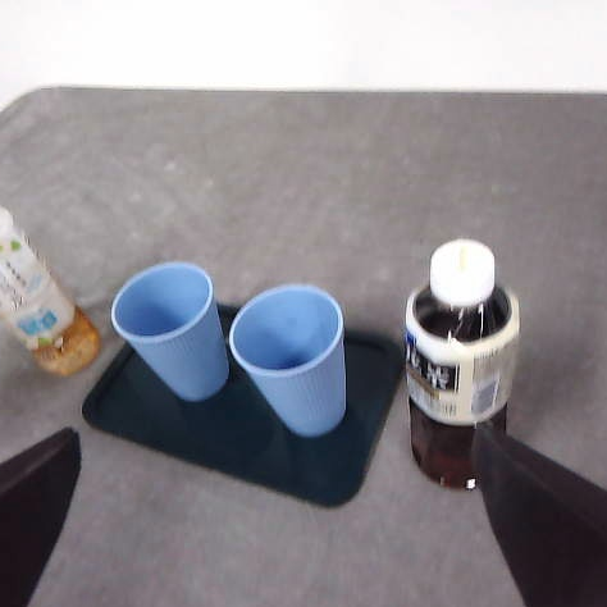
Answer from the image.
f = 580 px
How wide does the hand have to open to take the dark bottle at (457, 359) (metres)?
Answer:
around 0.059 metres
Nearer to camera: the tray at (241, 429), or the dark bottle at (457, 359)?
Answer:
the dark bottle
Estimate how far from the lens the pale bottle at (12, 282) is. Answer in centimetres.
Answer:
around 47.4 centimetres
